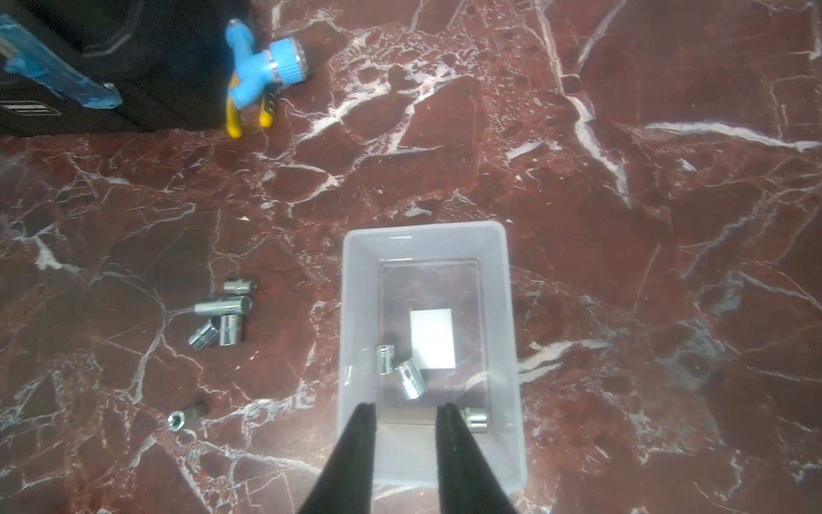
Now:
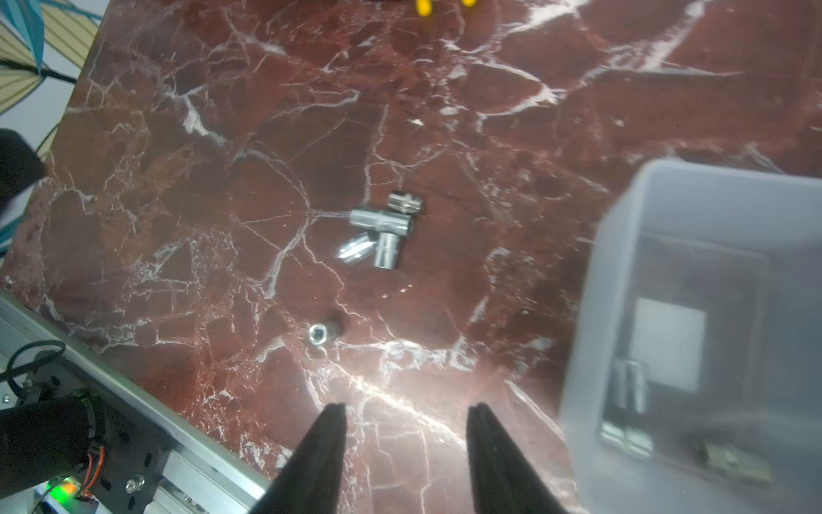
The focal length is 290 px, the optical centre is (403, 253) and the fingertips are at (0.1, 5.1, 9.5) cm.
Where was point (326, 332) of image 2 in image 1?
[183, 417]
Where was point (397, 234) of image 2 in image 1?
[236, 314]
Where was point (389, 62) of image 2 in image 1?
[217, 176]
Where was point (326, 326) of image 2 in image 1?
[185, 411]
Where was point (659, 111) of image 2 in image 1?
[402, 179]
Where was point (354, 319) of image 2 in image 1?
[215, 395]
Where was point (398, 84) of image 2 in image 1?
[226, 191]
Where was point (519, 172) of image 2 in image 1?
[323, 241]
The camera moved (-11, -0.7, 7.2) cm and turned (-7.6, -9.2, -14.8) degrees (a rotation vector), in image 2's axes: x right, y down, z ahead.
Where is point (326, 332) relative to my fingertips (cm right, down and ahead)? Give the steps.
In image 1: (183, 417)
Lens distortion: small
With the camera's turn undone = (183, 417) rotated by (7.6, 9.2, 14.8) degrees = (233, 310)
Disparity in x = 233 - 326 = -93 px
Pixels from centre = 233 - 403 = -170 px
Depth = (focal length * move right - pixels from centre * move ahead) / disparity = (290 * (-11) - (-170) * 7.2) / (-93) = (-3190 - (-1224)) / (-93) = -1966 / (-93) = 21.1 cm
Right of the camera ~ -5.6 cm
Down from the camera ~ 5.4 cm
From the fingertips = (right, down, depth) - fingertips = (-5.6, 5.4, 21.1) - (0.1, 5.1, 9.5) = (-5.7, 0.3, 11.6) cm
Would closing now pinch that exact spot? no
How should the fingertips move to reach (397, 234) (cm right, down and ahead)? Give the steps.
In image 1: (236, 314)
Lens distortion: small
With the camera's turn undone = (236, 314) rotated by (7.6, 9.2, 14.8) degrees = (290, 237)
Disparity in x = 290 - 397 = -107 px
Pixels from centre = 290 - 403 = -113 px
Depth = (focal length * move right - pixels from centre * move ahead) / disparity = (290 * (-11) - (-113) * 7.2) / (-107) = (-3190 - (-813.6)) / (-107) = -2376.4 / (-107) = 22.2 cm
Right of the camera ~ -0.4 cm
Down from the camera ~ -1.3 cm
From the fingertips = (right, down, depth) - fingertips = (-0.4, -1.3, 22.2) - (0.1, 5.1, 9.5) = (-0.5, -6.4, 12.7) cm
Would closing now pinch that exact spot? no
